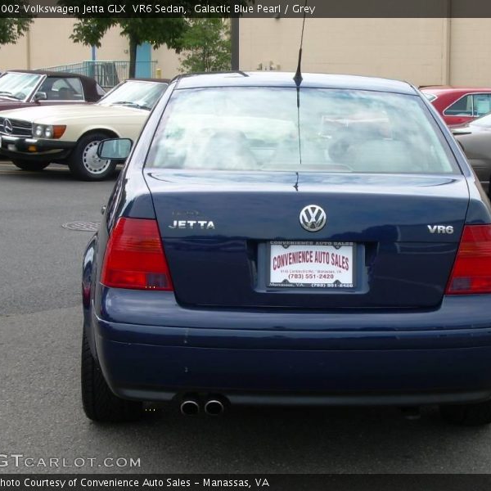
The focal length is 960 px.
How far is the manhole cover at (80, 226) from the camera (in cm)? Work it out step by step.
Edge pixels: (61, 225), (97, 227)
Real size ≈ 36.5 cm
Size in pixels = √((97 - 61)² + (227 - 225)²) = 36 px
Depth = focal length × real size / size in pixels = 960 × 36.5 / 36 = 973.3 cm
